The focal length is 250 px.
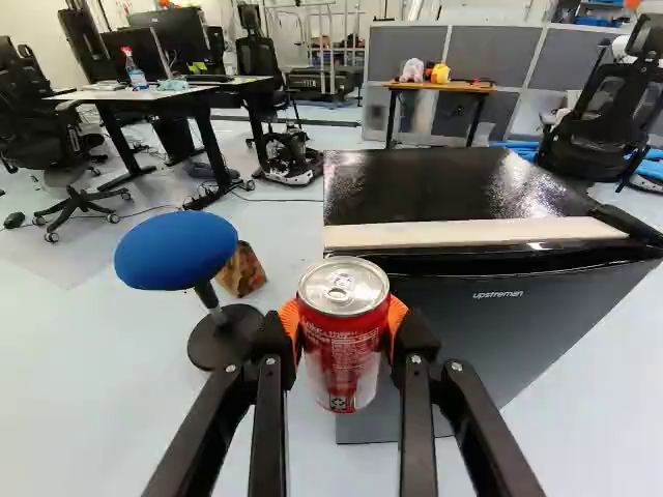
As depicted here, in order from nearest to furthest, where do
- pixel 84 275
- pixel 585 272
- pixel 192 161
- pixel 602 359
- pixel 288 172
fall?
pixel 585 272 → pixel 602 359 → pixel 84 275 → pixel 288 172 → pixel 192 161

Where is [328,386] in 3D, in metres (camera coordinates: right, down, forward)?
(-0.009, 0.087, 0.168)

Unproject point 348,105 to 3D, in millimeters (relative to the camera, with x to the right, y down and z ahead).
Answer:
(143, -3231, 5172)

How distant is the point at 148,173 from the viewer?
2663 millimetres

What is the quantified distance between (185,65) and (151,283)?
2065 mm

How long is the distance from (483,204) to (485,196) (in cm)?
3.1

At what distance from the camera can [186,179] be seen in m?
2.488

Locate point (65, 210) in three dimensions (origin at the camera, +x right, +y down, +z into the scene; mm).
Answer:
(-2105, -372, 1830)

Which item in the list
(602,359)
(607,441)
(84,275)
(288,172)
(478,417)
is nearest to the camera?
(478,417)

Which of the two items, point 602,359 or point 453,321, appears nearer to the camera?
point 453,321

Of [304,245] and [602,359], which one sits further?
[304,245]

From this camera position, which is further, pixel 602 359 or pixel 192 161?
pixel 192 161

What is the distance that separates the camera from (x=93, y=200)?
2203mm

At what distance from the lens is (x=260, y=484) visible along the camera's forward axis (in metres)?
0.078

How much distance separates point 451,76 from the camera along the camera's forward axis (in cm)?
258.8

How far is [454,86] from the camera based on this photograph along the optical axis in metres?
2.266

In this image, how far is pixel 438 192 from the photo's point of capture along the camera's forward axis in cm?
44.0

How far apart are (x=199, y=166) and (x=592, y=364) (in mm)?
3258

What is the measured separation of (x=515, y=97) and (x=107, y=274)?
3.850m

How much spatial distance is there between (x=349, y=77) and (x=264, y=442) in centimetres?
624.6

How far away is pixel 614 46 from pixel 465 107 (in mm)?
1251

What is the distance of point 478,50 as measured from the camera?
239.4cm

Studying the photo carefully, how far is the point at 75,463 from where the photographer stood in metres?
0.762
